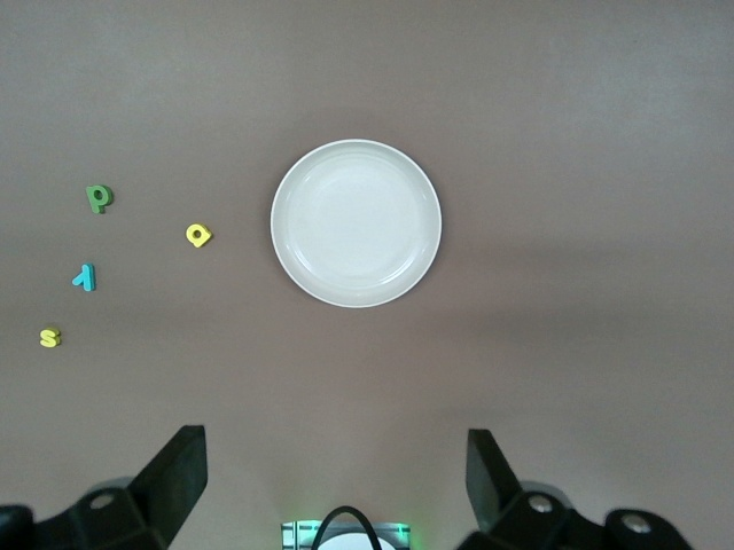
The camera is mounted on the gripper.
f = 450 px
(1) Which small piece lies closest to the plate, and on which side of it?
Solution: A small yellow letter-shaped piece with a hole in it lies to the left of the plate.
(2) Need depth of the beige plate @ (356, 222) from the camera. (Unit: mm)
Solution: Looks like 536 mm.
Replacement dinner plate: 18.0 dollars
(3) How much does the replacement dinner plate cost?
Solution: The replacement dinner plate costs 18.0 dollars.
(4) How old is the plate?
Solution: Can't tell from the photo.
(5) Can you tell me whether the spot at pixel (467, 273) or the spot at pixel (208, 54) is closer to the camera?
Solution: I'd say the spot at pixel (208, 54).
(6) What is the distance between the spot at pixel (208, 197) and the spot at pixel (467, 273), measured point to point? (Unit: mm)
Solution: Best guess: 330 mm.
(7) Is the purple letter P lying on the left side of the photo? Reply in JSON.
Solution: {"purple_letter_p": false, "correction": "The letter P on the left side is green, not purple."}
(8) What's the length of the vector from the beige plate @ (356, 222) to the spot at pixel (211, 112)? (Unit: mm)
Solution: Best guess: 207 mm.
